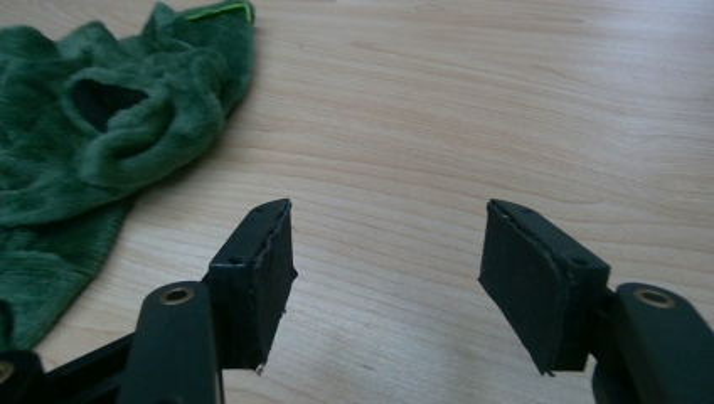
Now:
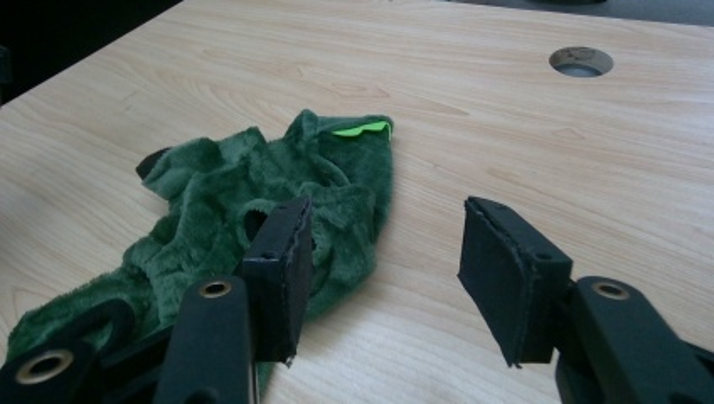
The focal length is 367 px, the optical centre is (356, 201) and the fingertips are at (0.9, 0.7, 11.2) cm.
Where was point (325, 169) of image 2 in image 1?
[175, 47]
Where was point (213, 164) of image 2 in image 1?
[41, 54]
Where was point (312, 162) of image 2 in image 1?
[163, 46]
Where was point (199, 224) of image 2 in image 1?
[17, 105]
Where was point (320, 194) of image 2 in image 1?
[162, 60]
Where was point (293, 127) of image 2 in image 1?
[149, 24]
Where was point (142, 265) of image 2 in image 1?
out of view
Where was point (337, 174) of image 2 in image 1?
[187, 48]
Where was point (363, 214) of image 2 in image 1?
[208, 71]
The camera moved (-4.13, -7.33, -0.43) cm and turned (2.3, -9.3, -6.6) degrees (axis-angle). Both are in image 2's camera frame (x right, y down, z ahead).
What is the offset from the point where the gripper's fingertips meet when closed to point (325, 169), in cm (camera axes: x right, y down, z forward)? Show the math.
Match in image 1: (175, 47)
Lens distortion: small
Corrected for the turn = (175, 47) rotated by (-2.3, 9.3, 6.6) degrees = (262, 57)
Parallax in y = 57 - 169 = -112 px
Pixels from centre = 57 - 201 = -144 px
Depth = (focal length * move down - pixels from centre * move ahead) / parallax = (367 * (-7.33) - (-144) * (-0.43)) / (-112) = (-2690.11 - 61.92) / (-112) = -2752.03 / (-112) = 24.6 cm
Right of the camera = (x - centre x) * depth / focal length = (325 - 356) * 24.6 / 367 = -2.1 cm
Down from the camera = (y - centre y) * depth / focal length = (169 - 201) * 24.6 / 367 = -2.1 cm
Offset = (right, down, depth) - fingertips = (-2.1, -2.1, 24.6) - (0.9, 0.7, 11.2) = (-3.0, -2.8, 13.4) cm
Would closing now pinch that exact spot? no
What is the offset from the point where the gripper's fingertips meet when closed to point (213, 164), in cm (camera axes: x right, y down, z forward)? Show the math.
Match in image 1: (41, 54)
Lens distortion: small
Corrected for the turn = (41, 54) rotated by (-2.3, 9.3, 6.6) degrees = (151, 58)
Parallax in y = 58 - 164 = -106 px
Pixels from centre = 58 - 201 = -143 px
Depth = (focal length * move down - pixels from centre * move ahead) / parallax = (367 * (-7.33) - (-143) * (-0.43)) / (-106) = (-2690.11 - 61.49) / (-106) = -2751.6 / (-106) = 26.0 cm
Right of the camera = (x - centre x) * depth / focal length = (213 - 356) * 26.0 / 367 = -10.1 cm
Down from the camera = (y - centre y) * depth / focal length = (164 - 201) * 26.0 / 367 = -2.6 cm
Offset = (right, down, depth) - fingertips = (-10.1, -2.6, 26.0) - (0.9, 0.7, 11.2) = (-11.0, -3.3, 14.8) cm
Would closing now pinch that exact spot? no
